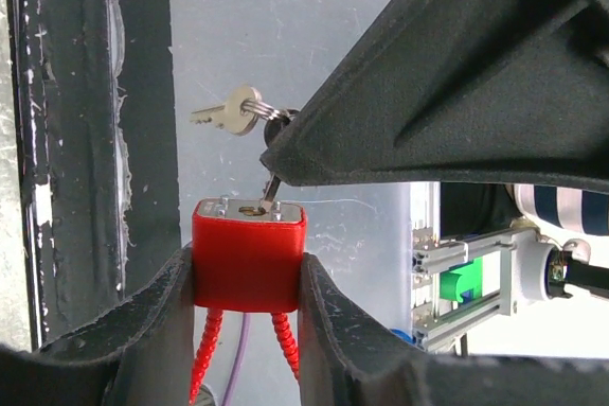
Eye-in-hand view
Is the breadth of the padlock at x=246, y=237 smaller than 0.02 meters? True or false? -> False
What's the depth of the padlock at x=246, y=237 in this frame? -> 0.130 meters
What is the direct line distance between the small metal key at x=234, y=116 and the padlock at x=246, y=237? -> 0.034 meters
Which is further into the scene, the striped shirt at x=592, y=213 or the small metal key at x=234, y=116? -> The striped shirt
